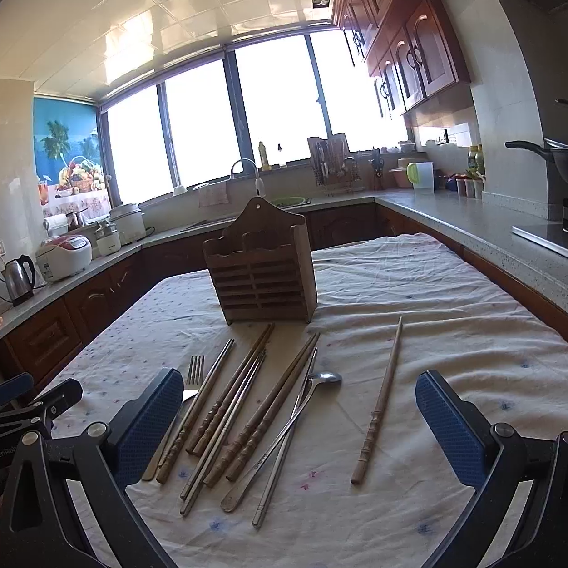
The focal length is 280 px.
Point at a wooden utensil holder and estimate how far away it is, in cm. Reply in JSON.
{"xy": [260, 261], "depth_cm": 38.2}
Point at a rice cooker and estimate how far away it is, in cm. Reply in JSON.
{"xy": [61, 257], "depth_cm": 100.9}
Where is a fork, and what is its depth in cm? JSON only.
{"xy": [195, 378], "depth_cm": 31.6}
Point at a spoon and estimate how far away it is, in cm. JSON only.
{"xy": [235, 495], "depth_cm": 16.5}
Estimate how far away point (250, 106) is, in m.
1.855
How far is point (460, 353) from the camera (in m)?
0.262
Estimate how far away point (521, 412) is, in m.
0.166
